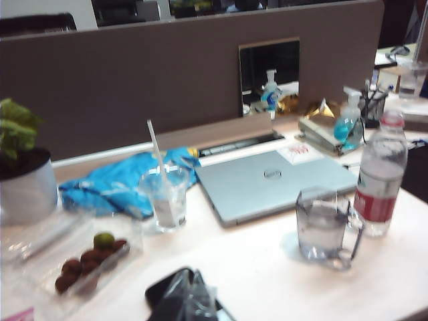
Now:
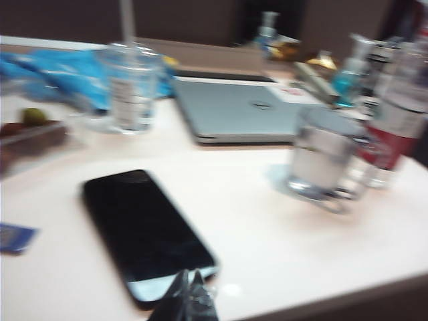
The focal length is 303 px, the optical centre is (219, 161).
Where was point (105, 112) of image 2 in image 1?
[151, 215]
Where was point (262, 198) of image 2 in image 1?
[280, 270]
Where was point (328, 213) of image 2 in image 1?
[335, 273]
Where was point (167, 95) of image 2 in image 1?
[194, 182]
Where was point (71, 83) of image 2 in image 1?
[124, 199]
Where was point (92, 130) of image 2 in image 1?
[145, 234]
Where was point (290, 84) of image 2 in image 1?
[297, 138]
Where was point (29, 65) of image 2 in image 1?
[90, 189]
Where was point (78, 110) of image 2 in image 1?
[131, 218]
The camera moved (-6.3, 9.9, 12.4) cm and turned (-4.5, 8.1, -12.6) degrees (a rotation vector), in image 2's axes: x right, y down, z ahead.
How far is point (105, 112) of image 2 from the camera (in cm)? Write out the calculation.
Match in image 1: (151, 215)
Lens distortion: small
Corrected for the turn = (151, 215) rotated by (4.5, -8.1, 12.6) degrees = (97, 171)
Shift in y = 171 - 112 = 59 px
Pixels from centre = 171 - 161 = 10 px
Depth = (focal length * move down - pixels from centre * move ahead) / shift = (303 * 9.9 - 10 * 12.4) / 59 = (2999.7 - 124) / 59 = 2875.7 / 59 = 48.7 cm
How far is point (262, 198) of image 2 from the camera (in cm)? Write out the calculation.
Match in image 1: (280, 270)
Lens distortion: small
Corrected for the turn = (280, 270) rotated by (4.5, -8.1, 12.6) degrees = (214, 248)
Shift in y = 248 - 198 = 50 px
Pixels from centre = 248 - 161 = 87 px
Depth = (focal length * move down - pixels from centre * move ahead) / shift = (303 * 9.9 - 87 * 12.4) / 50 = (2999.7 - 1078.8) / 50 = 1920.9 / 50 = 38.4 cm
